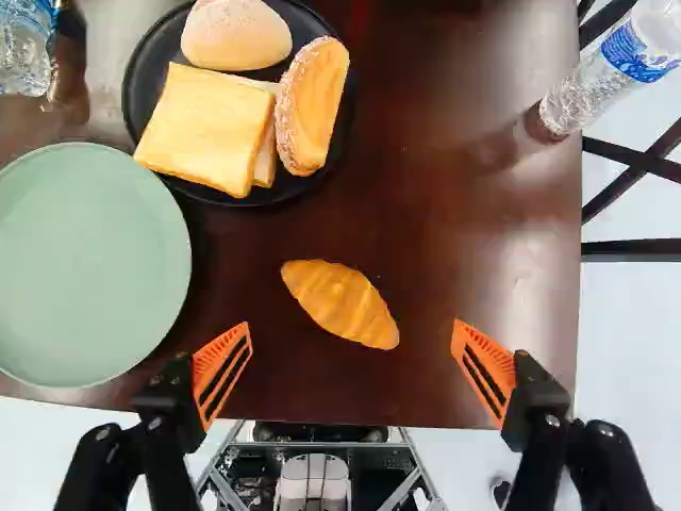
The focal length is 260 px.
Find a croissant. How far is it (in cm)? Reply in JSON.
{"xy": [341, 302], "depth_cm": 24.6}
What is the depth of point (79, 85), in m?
0.282
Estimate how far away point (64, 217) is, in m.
0.268
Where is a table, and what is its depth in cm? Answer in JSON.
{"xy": [468, 63], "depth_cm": 31.4}
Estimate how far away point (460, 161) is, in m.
0.307
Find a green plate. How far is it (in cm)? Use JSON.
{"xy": [92, 267], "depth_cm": 26.9}
